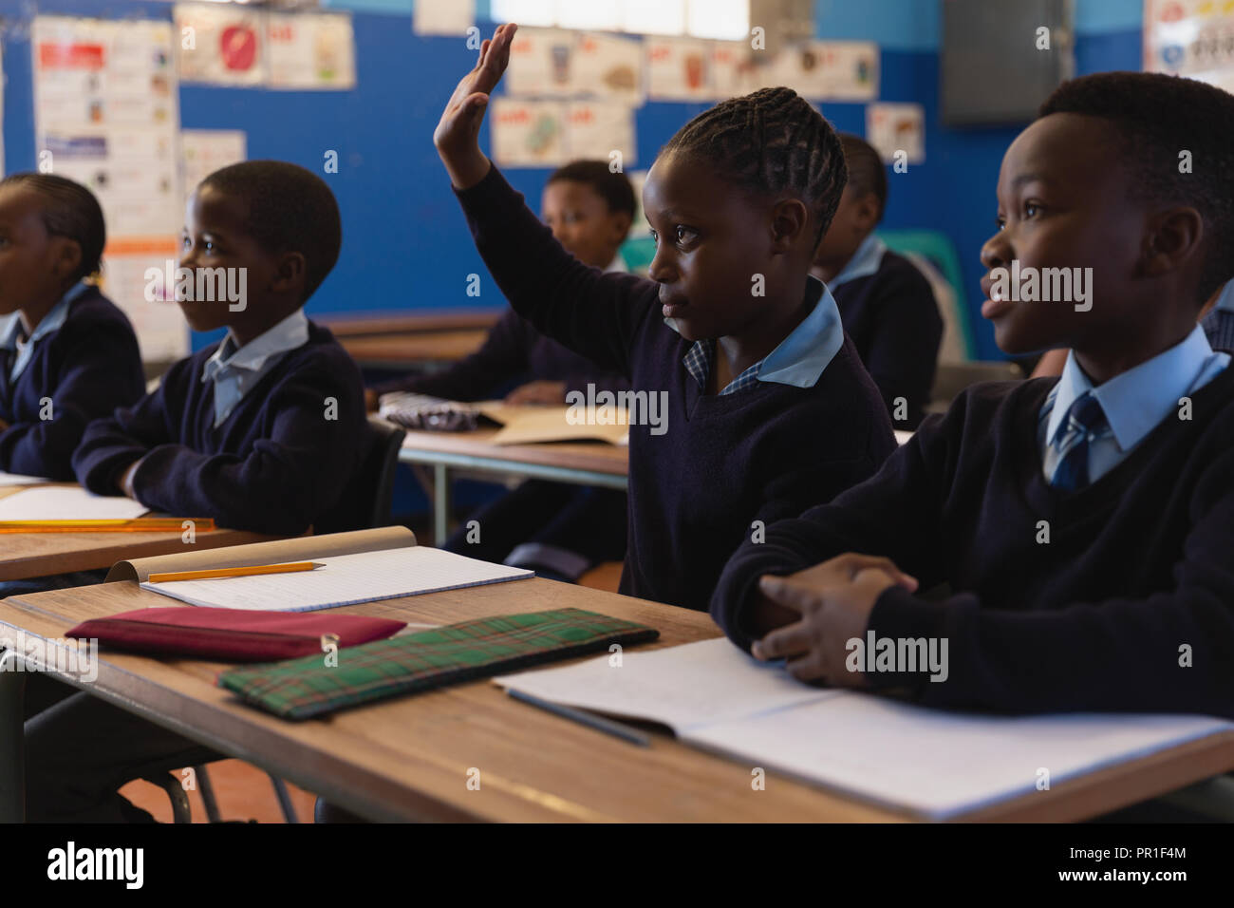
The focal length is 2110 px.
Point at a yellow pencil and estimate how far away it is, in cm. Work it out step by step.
Location: (233, 572)
Edge pixels: (147, 578), (324, 565)
Span in pixels = √((324 - 147)² + (578 - 565)²) = 177 px
Physical span ≈ 14.0 cm
Depth = focal length × physical span / span in pixels = 2110 × 14.0 / 177 = 166.9 cm
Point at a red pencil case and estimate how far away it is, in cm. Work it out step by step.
Location: (233, 633)
Edge pixels: (68, 633), (406, 625)
Span in pixels = √((406 - 68)² + (633 - 625)²) = 338 px
Physical span ≈ 22.7 cm
Depth = focal length × physical span / span in pixels = 2110 × 22.7 / 338 = 141.7 cm
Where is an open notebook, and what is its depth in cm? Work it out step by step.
Location: (322, 586)
Edge pixels: (107, 578), (530, 571)
Span in pixels = √((530 - 107)² + (578 - 571)²) = 423 px
Physical span ≈ 32.9 cm
Depth = focal length × physical span / span in pixels = 2110 × 32.9 / 423 = 164.1 cm
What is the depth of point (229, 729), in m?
1.294
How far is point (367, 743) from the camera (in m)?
1.243
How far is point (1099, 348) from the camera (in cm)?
141.3
